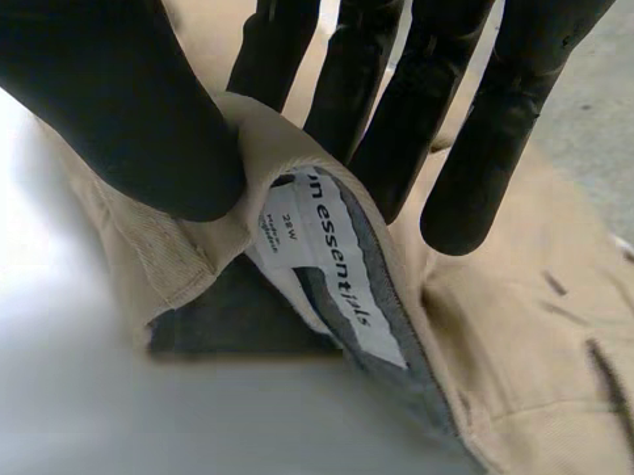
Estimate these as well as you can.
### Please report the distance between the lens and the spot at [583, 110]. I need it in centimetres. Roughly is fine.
65

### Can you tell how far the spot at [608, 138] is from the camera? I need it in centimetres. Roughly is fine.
63

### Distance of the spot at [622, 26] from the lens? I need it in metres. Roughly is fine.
0.62

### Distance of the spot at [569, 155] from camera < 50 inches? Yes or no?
yes

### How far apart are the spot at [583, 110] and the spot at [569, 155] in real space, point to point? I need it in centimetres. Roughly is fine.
6

